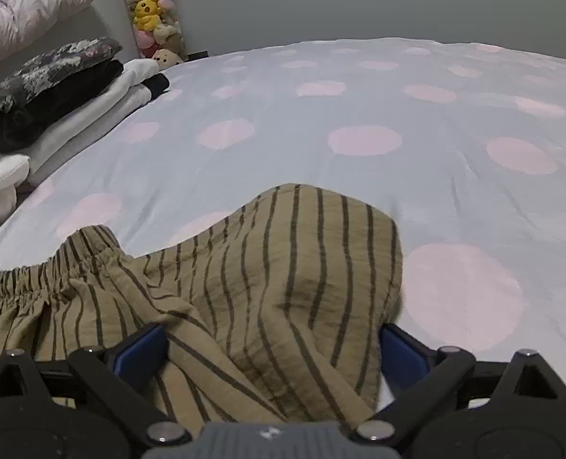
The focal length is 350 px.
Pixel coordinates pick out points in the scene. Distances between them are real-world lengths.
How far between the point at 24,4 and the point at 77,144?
125.6 centimetres

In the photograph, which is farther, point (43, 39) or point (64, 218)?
point (43, 39)

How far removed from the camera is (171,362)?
0.385 feet

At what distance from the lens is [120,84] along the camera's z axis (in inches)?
20.57

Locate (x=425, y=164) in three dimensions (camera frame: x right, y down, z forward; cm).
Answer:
(11.5, -5.3, 27.0)

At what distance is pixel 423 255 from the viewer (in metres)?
0.198

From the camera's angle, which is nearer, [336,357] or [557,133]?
[336,357]

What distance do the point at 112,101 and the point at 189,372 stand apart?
52.9 centimetres

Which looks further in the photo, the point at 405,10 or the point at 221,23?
the point at 221,23

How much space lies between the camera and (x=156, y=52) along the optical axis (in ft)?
6.125

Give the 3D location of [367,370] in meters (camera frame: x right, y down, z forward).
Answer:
(0.028, 0.047, 0.110)

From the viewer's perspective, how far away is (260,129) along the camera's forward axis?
1.222 feet

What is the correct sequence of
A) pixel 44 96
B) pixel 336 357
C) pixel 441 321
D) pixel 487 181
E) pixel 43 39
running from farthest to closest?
1. pixel 43 39
2. pixel 44 96
3. pixel 487 181
4. pixel 441 321
5. pixel 336 357

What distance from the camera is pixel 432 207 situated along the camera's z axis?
22.8cm

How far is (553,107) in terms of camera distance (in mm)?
329

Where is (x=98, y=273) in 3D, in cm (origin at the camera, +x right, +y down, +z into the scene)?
(-9.0, 2.1, 15.6)

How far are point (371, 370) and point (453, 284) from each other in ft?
0.304

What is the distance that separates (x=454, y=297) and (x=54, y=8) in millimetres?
1791

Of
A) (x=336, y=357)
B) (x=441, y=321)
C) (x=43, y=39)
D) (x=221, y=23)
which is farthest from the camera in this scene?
(x=221, y=23)

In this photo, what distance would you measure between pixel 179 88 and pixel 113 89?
16.3cm

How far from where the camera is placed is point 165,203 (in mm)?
281

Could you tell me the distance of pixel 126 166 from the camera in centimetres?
36.4

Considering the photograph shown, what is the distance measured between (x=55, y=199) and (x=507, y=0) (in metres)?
1.720
